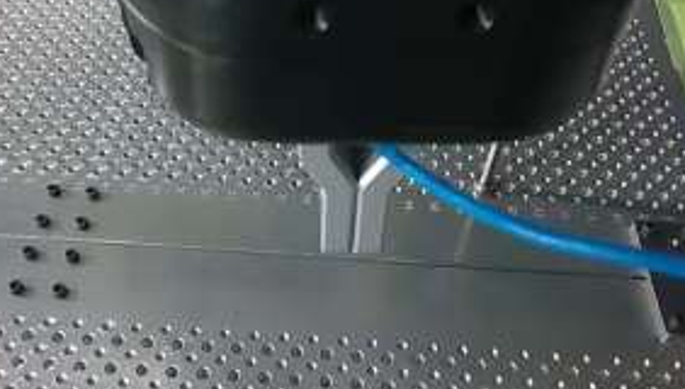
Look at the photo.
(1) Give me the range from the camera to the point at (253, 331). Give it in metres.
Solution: ~0.496 m
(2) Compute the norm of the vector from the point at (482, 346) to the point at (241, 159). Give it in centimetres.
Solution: ~24.0 cm
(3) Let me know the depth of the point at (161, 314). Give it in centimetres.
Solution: ~49.9 cm
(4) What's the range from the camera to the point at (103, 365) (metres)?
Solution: ~0.471 m
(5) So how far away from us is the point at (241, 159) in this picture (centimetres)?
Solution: ~59.9 cm
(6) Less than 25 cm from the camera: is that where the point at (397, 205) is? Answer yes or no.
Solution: no
